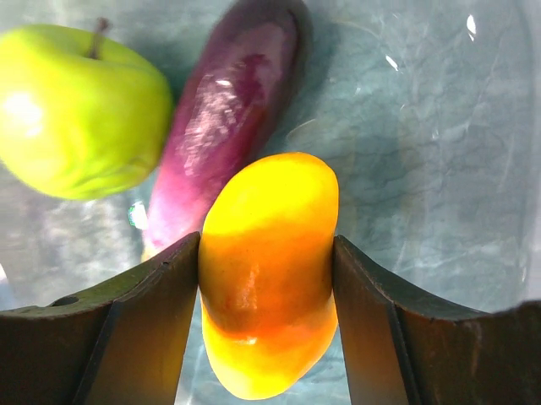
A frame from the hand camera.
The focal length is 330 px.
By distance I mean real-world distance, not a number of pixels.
Please compute the straight-line distance between point <36, 322> and point <216, 67>.
about 113 mm

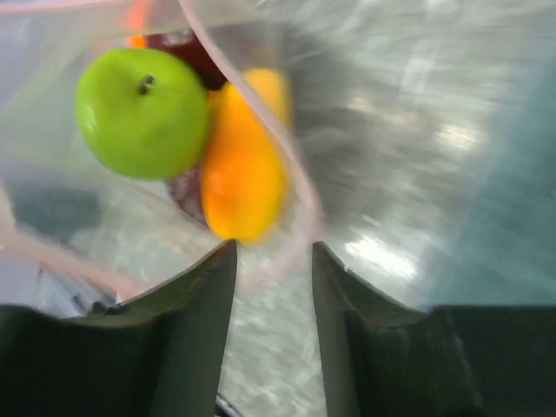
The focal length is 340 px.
Please compute the straight-line distance between point <8, 180> and point <326, 276>.
about 642 mm

